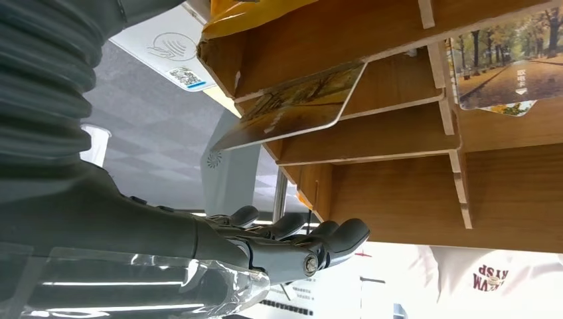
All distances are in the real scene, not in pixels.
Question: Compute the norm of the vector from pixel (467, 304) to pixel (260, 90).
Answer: 81.7 cm

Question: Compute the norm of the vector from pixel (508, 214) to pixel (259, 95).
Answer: 17.2 cm

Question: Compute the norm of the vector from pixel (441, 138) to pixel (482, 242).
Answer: 9.1 cm

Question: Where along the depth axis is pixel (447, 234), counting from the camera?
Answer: 19.5 cm

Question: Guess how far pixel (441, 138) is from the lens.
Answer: 13.9 cm

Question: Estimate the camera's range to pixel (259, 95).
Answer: 15.8 cm

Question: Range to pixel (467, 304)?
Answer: 69.7 cm

